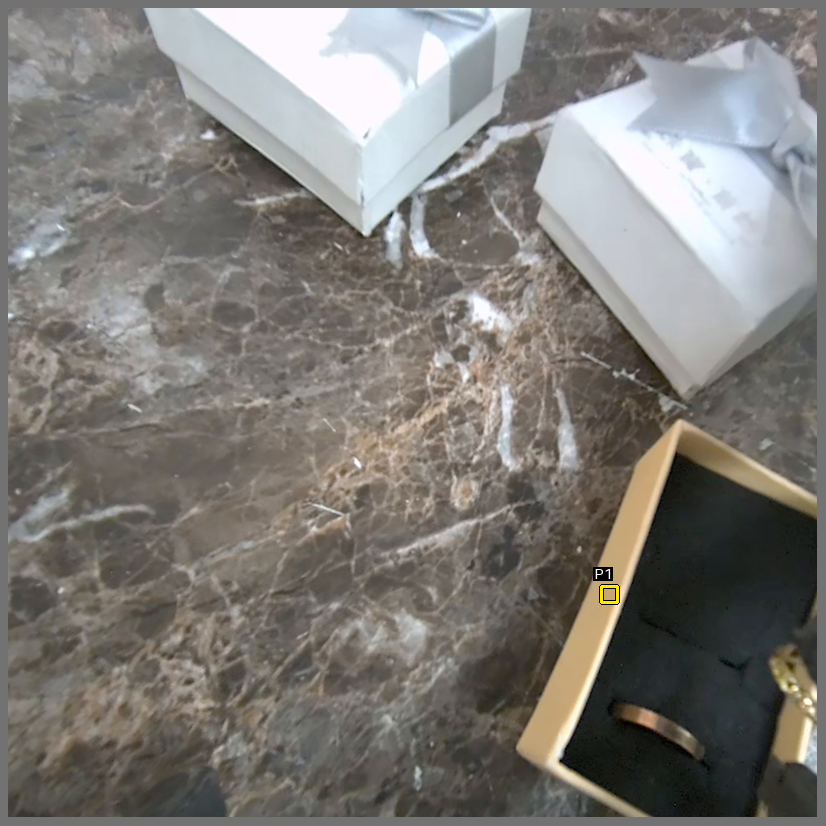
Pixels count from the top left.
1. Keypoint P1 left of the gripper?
no
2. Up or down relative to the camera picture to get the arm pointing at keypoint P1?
up
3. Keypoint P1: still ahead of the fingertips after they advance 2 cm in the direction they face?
yes
